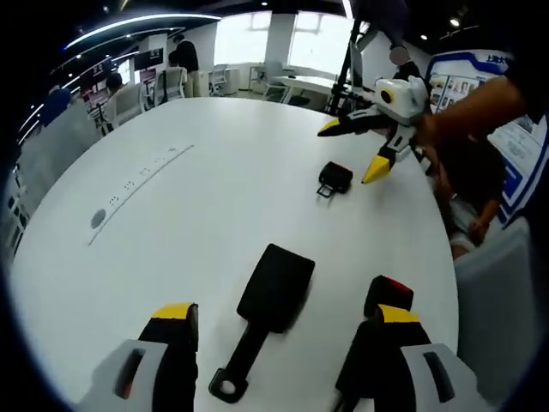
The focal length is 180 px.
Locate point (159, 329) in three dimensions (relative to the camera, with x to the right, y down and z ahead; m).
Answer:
(-0.062, 0.054, 0.062)

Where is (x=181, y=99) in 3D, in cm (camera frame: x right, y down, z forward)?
(-51.2, -60.2, 65.6)

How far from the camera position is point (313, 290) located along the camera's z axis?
0.18 metres

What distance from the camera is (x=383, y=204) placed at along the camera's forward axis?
284mm

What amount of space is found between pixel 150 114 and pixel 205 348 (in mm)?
860

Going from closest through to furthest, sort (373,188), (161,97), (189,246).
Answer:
(189,246) → (373,188) → (161,97)

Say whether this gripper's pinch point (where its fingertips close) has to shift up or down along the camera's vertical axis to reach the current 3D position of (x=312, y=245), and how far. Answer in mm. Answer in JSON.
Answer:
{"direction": "up", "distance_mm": 28}

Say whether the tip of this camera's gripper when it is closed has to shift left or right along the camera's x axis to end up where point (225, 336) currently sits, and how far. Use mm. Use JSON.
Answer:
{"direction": "left", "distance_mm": 58}

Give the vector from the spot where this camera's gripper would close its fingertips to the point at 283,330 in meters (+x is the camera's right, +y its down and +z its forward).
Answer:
(-0.003, 0.043, 0.029)

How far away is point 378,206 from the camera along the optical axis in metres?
0.28

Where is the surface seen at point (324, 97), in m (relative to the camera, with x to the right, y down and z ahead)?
(0.564, -1.674, 2.028)

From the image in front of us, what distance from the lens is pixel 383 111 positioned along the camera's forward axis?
22.5 cm

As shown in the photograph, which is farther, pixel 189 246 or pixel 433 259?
pixel 433 259

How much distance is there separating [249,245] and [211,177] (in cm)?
14.5

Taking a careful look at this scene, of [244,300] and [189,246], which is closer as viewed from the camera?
[244,300]

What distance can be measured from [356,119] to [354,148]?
169 millimetres

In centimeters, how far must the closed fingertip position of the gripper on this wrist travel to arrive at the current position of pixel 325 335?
7.5

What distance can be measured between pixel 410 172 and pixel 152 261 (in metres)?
0.58

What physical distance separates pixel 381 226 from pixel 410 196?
0.494 ft

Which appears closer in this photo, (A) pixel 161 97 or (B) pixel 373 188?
(B) pixel 373 188

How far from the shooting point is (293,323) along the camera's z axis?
15.6 centimetres

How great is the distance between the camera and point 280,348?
0.452 ft

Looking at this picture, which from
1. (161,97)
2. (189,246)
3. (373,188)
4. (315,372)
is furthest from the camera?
(161,97)

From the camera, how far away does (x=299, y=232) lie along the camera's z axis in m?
0.23

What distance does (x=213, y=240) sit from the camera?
0.668ft

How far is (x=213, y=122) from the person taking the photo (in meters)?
0.43

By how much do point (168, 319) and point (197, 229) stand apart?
152 mm
